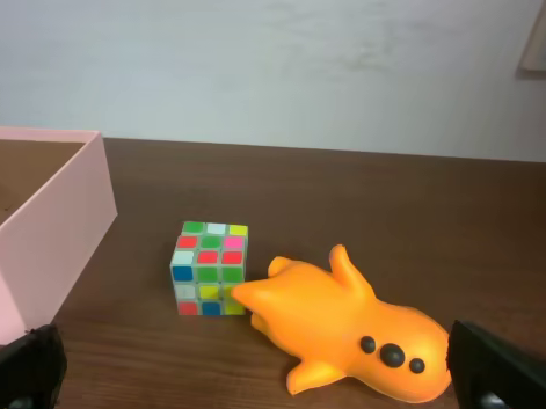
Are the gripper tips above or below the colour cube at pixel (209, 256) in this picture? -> below
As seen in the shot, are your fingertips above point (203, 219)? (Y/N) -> N
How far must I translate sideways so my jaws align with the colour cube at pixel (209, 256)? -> 0.030 meters left
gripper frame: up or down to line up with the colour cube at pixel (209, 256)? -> down
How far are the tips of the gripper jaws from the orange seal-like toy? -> 0.169 meters
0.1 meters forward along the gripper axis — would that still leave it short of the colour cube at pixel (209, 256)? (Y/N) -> Y
